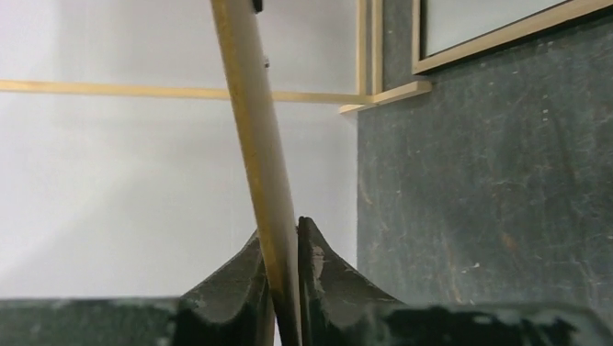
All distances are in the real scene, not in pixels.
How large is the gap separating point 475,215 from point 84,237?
1.984 feet

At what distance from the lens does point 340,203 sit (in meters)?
0.78

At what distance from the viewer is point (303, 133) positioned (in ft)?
2.50

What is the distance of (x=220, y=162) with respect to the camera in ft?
2.36

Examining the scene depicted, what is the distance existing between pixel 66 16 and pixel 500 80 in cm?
65.6

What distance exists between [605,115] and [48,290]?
0.78m

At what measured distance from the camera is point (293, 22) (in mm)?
754

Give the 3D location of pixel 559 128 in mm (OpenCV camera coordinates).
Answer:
(223, -40, 356)

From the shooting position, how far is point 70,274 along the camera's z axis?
64.9 centimetres

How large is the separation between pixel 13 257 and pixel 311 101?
545 millimetres

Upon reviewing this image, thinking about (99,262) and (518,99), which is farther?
(99,262)

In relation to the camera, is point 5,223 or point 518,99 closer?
point 518,99

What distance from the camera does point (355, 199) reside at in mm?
778

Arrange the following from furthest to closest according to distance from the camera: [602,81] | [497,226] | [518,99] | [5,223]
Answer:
1. [5,223]
2. [497,226]
3. [518,99]
4. [602,81]

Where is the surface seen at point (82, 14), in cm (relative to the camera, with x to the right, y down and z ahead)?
(-37.3, -26.4, 64.6)

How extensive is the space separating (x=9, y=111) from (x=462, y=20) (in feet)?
2.24

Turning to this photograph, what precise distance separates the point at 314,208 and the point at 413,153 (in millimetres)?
256

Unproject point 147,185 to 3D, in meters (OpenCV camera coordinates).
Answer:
(-0.278, 0.022, 0.682)

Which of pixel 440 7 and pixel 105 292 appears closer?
pixel 440 7

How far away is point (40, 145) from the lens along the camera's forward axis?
632 mm

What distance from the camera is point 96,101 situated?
2.152 feet

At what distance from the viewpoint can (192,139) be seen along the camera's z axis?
27.74 inches

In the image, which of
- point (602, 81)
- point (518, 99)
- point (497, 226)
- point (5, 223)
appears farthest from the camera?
point (5, 223)
